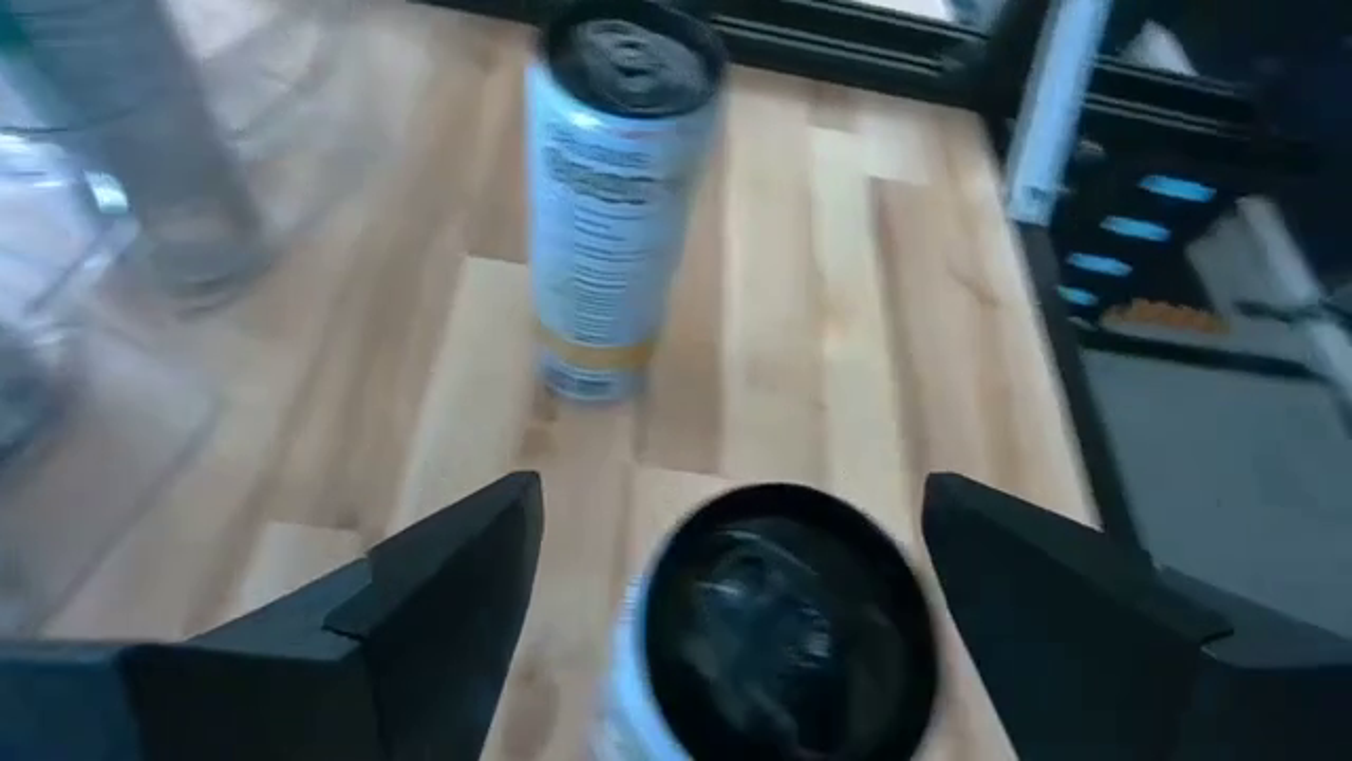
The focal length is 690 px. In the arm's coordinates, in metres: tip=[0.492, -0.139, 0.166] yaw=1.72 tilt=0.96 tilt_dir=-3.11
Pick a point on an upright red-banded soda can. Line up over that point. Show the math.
Upright red-banded soda can: at (780, 630)
Going straight down, the gripper lands at: (720, 547)
Gap right in the picture ≈ 0.010 m
Gap up in the picture ≈ -0.015 m
Picture right, in the arm's axes = (cos(yaw), sin(yaw)) = (cos(1.72), sin(1.72)) = (-0.149, 0.989)
Picture up, in the arm's axes = (-sin(yaw), cos(yaw)) = (-0.989, -0.149)
Move = gap right × picture right + gap up × picture up = 0.010 × (-0.149, 0.989) + (-0.015) × (-0.989, -0.149) = (0.013, 0.012) m
Goal = tip + move = (0.492, -0.139) + (0.013, 0.012) = (0.505, -0.127) m
Length of the move = √(0.013² + 0.012²) = 0.018 m
Lined up already (within 0.02 m)? 0.018 < 0.02, so yes
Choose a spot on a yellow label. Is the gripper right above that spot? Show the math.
Yellow label: at (594, 354)
Going straight down, the gripper lands at: (720, 547)
Gap right in the picture ≈ -0.025 m
Gap up in the picture ≈ 0.121 m
Picture right, in the arm's axes = (cos(yaw), sin(yaw)) = (cos(1.72), sin(1.72)) = (-0.149, 0.989)
Picture up, in the arm's axes = (-sin(yaw), cos(yaw)) = (-0.989, -0.149)
Move = gap right × picture right + gap up × picture up = -0.025 × (-0.149, 0.989) + 0.121 × (-0.989, -0.149) = (-0.116, -0.043) m
Goal = tip + move = (0.492, -0.139) + (-0.116, -0.043) = (0.376, -0.182) m
Length of the move = √((-0.116)² + (-0.043)²) = 0.124 m
Lined up (within 0.02 m)? 0.124 ≥ 0.02, so no
